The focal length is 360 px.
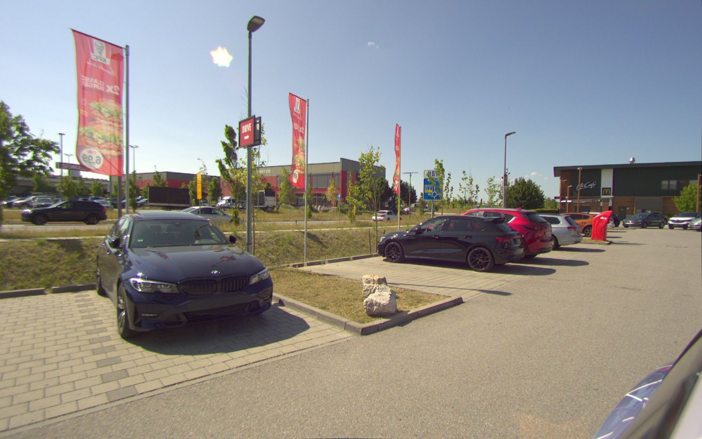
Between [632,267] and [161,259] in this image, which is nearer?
[161,259]

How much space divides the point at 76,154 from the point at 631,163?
74.7 m

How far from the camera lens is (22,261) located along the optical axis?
11.6 m

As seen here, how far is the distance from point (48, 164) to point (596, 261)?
15949 millimetres

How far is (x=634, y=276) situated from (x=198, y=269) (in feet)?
31.4

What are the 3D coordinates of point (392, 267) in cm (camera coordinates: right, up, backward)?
(129, -138, -1003)

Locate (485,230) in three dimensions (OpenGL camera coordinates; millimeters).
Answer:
(3610, -371, -9444)

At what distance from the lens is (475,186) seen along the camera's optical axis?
29300 mm

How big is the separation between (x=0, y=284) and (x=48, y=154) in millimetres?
4235

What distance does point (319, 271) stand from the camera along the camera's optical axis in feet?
28.2

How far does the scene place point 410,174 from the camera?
5581 centimetres

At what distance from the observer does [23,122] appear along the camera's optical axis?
9037mm

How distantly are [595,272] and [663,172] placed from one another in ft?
226

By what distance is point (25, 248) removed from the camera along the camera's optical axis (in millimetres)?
12137

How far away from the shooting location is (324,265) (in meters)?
10.2

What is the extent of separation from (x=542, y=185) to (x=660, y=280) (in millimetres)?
63405

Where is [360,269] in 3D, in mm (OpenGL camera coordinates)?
(376, -1370, -9606)

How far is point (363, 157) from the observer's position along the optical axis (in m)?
18.4

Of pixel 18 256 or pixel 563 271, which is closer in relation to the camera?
pixel 563 271

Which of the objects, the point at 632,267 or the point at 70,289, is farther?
the point at 632,267

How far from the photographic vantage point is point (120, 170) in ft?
37.8

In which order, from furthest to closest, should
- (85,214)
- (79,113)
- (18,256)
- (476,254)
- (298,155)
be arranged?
(85,214) → (298,155) → (18,256) → (79,113) → (476,254)

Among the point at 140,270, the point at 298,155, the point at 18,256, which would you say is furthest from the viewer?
the point at 298,155
